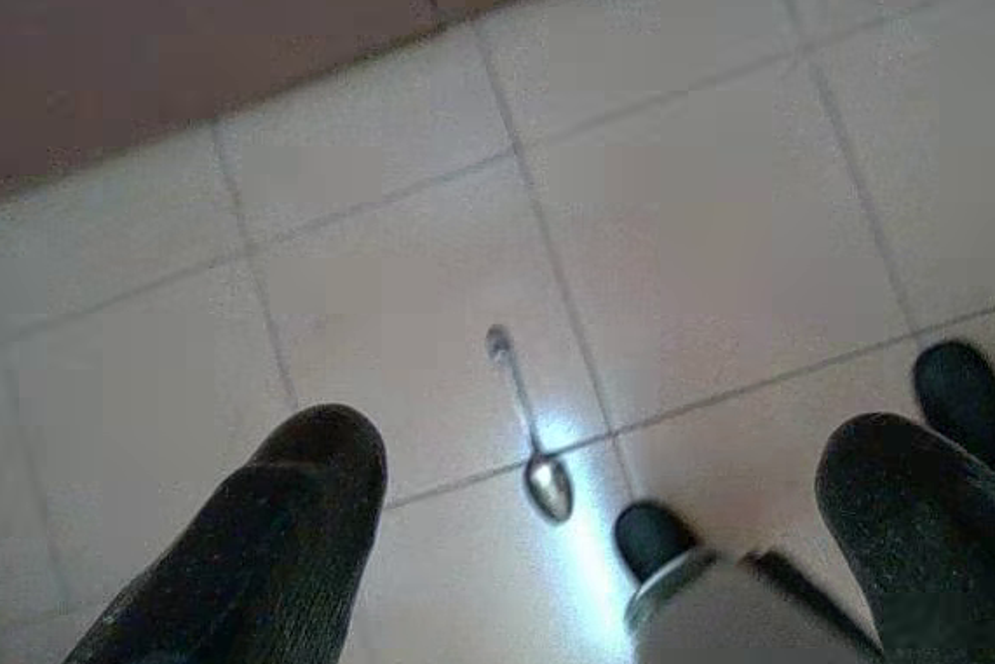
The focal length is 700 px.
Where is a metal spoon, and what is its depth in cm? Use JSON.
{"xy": [546, 476], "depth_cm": 66.5}
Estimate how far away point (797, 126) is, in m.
0.650
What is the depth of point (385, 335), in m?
0.682
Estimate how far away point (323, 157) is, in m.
0.690
